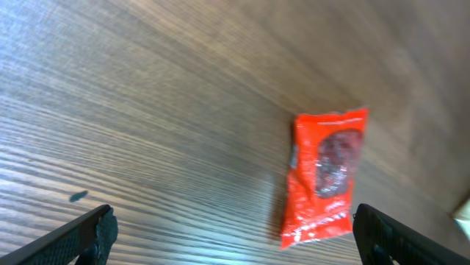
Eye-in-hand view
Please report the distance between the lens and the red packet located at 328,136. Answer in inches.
Maybe 10.6 in.
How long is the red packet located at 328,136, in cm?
15.7 cm end to end.
